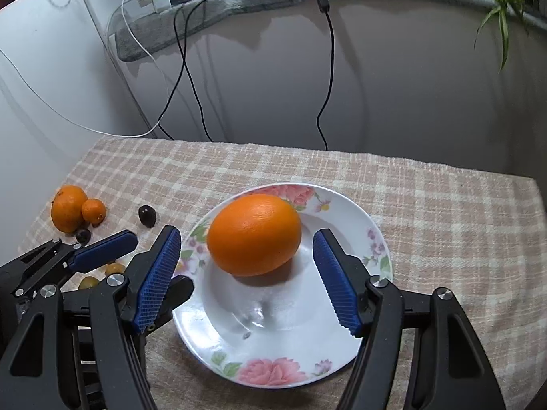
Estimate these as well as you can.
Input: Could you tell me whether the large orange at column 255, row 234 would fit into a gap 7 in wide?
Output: yep
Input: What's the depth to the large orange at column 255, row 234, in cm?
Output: Its depth is about 16.8 cm.
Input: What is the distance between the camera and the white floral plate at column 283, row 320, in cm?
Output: It's roughly 16.8 cm from the lens.
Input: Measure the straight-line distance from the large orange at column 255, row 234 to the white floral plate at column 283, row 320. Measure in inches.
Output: Straight line: 3.1 in.
